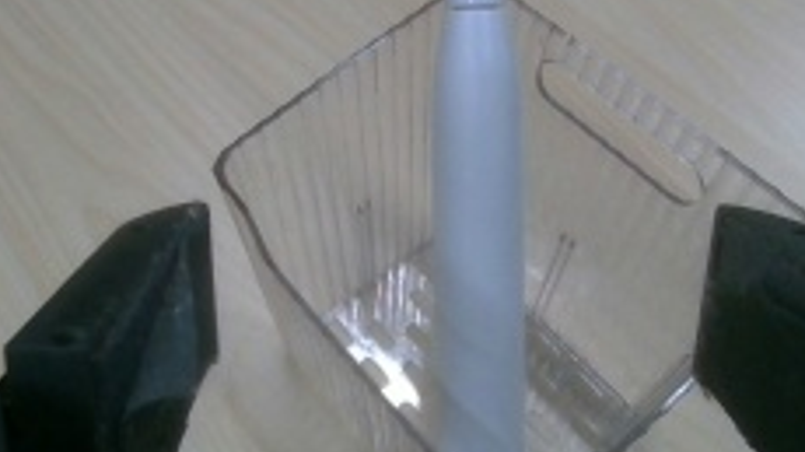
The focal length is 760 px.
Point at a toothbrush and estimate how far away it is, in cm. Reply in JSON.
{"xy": [477, 89], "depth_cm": 19.2}
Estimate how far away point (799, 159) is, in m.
0.32
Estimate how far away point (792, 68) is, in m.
0.35
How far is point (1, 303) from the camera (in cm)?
27.7
